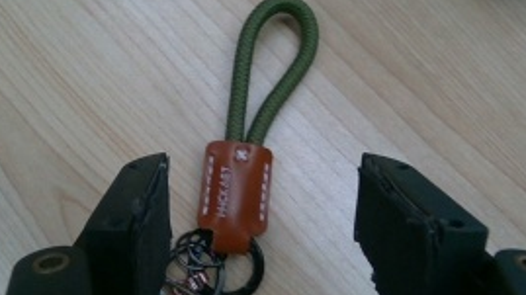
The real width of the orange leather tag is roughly 2.3 centimetres.
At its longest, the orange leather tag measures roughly 3.9 centimetres.
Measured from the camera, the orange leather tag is 14.9 centimetres away.
